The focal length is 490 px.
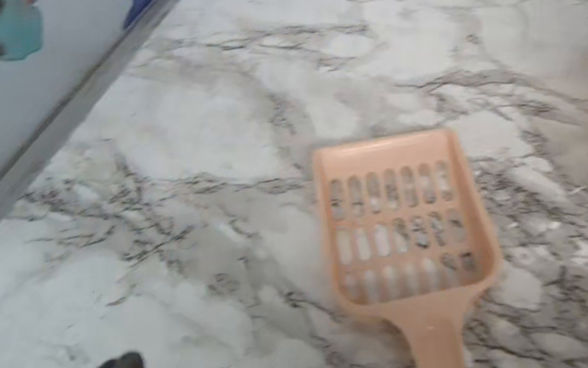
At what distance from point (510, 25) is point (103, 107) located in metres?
0.31

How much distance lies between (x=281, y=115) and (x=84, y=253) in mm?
135

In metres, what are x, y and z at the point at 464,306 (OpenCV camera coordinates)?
(0.080, 0.052, 0.230)

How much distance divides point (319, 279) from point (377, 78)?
14.7 centimetres

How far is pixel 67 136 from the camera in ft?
1.15

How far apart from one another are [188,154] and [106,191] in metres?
0.05

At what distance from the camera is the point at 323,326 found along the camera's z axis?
260mm

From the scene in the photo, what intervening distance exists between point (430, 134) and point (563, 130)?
9.9 centimetres

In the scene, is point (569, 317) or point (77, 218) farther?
point (77, 218)

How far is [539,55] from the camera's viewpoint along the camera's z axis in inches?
13.60

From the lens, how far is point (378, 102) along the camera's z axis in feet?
1.10

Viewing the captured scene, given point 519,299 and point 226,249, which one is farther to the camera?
point 226,249

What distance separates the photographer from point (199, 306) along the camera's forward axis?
0.28 metres

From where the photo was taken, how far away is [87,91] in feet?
1.35

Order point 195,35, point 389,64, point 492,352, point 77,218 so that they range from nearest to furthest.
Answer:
point 492,352 < point 77,218 < point 389,64 < point 195,35

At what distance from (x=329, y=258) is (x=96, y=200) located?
0.15 meters

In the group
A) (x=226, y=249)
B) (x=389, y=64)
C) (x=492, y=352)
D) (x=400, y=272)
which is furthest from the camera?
(x=389, y=64)

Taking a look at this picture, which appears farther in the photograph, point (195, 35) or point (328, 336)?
point (195, 35)

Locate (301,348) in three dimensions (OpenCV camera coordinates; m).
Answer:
(0.006, 0.072, 0.256)

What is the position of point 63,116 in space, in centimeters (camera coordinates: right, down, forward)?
(-17.1, -5.1, 40.7)

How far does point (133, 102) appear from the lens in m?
0.36

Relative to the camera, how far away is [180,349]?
26.5 cm

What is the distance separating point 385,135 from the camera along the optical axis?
12.63 inches
